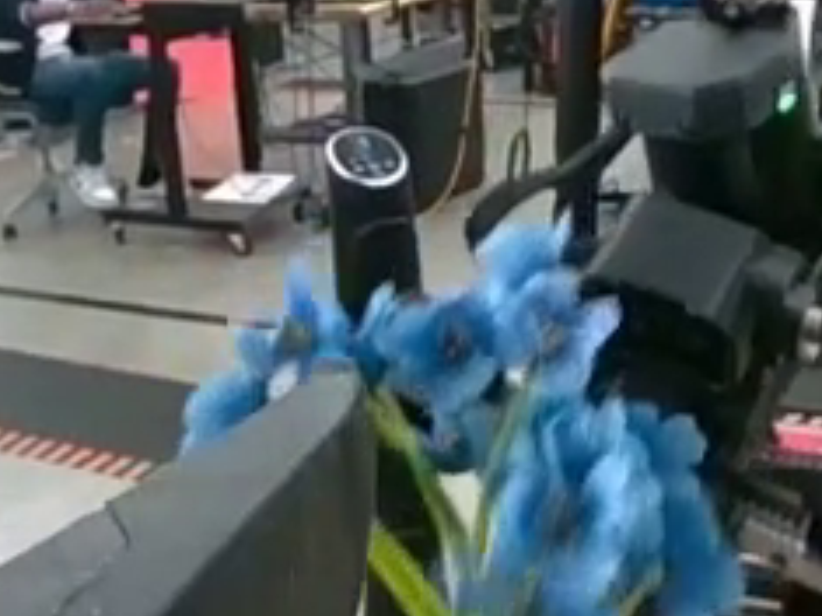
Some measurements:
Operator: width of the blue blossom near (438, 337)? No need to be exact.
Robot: About 2 cm.
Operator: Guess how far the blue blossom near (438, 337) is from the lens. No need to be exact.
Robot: About 24 cm.
